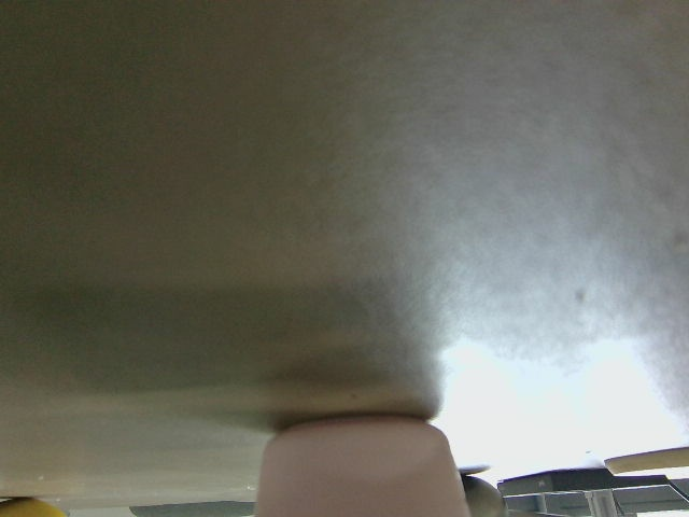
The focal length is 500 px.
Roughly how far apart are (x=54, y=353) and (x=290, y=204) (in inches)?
2.07

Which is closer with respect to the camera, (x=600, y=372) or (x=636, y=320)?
(x=636, y=320)

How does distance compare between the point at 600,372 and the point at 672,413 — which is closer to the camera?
the point at 600,372

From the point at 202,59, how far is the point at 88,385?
8.0cm

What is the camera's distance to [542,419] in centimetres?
16.5

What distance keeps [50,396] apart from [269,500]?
58 mm

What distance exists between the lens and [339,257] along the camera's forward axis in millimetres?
50

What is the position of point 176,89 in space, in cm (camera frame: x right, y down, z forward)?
(-1.0, -1.0, 2.9)

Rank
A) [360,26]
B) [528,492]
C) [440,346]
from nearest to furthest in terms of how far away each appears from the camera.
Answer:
[360,26] → [440,346] → [528,492]

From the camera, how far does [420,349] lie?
0.268ft

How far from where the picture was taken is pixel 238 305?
0.060 m

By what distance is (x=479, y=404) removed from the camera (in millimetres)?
132

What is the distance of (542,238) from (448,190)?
0.014m

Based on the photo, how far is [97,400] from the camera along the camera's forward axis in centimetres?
10.1

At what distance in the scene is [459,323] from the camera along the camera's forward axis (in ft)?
0.233

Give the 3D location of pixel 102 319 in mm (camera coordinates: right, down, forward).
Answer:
(-30, 8, 62)

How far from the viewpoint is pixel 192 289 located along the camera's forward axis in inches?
2.17

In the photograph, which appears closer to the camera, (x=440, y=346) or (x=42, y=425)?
(x=440, y=346)

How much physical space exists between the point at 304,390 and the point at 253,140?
0.078 meters

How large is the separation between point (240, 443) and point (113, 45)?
0.545 feet

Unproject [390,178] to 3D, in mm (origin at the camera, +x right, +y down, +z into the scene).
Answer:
(3, -6, 39)

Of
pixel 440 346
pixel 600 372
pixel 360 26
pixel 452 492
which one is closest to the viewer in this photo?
pixel 360 26

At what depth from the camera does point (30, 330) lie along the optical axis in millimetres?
63
